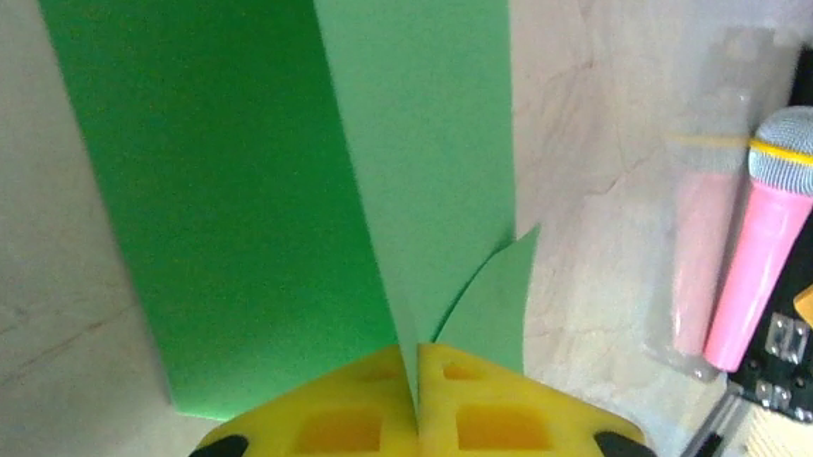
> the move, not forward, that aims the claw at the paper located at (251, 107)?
left by 0.024 meters, then up by 0.045 meters
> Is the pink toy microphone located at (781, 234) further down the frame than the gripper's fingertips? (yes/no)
no
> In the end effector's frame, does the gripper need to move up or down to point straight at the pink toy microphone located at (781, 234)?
down
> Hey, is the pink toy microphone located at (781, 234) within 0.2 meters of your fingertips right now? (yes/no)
no
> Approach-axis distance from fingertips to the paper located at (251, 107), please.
0.008 meters
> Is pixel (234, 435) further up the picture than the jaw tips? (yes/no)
no
